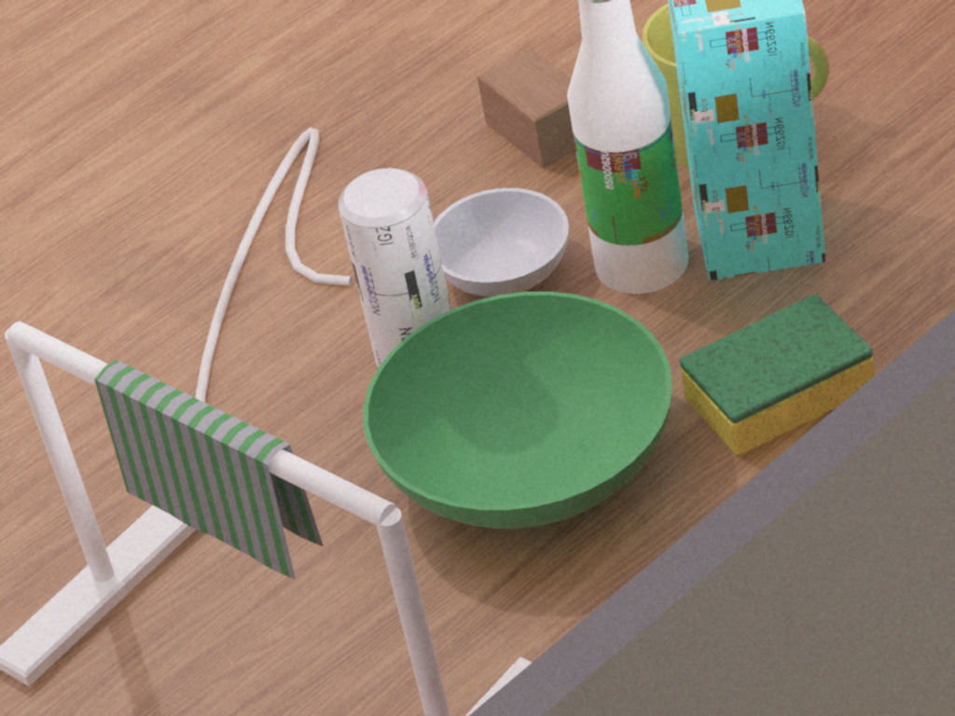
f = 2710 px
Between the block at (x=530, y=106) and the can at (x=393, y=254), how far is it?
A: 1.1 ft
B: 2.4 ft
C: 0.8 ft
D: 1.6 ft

C

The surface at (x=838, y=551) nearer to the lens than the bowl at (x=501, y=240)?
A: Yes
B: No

A

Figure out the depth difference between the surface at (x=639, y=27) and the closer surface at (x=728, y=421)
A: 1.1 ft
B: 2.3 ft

A

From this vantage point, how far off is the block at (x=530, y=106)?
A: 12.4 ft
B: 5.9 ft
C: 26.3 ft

B

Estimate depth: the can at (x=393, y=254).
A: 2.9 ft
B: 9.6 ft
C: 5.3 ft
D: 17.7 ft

C

